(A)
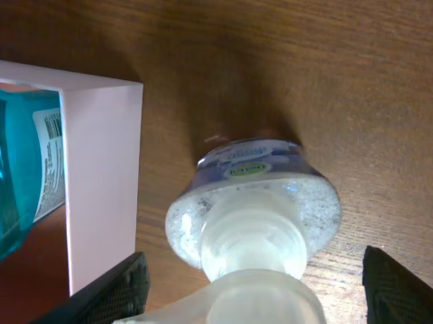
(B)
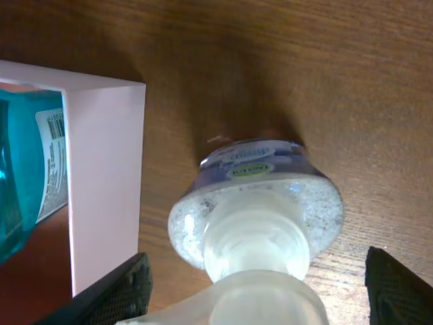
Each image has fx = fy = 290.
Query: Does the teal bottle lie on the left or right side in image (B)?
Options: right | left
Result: left
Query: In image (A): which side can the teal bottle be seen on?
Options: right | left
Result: left
